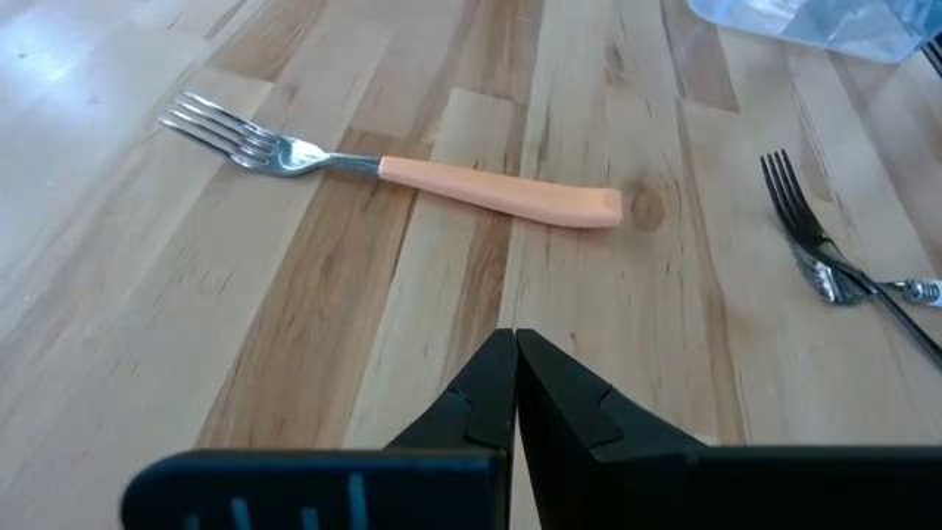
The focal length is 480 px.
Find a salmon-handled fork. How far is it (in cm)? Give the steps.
Pixel: (275, 155)
Edges: (158, 117), (619, 223)
Span in the image = √((619 − 158)² + (223 − 117)²) = 473 px
Actual span ≈ 21.9 cm
Distance from the camera = focal length × actual span / span in the image = 480 × 21.9 / 473 = 22.2 cm
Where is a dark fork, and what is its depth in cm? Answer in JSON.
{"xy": [802, 227], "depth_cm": 24.3}
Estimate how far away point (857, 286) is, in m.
0.227
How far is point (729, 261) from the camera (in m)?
0.226
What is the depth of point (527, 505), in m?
0.153
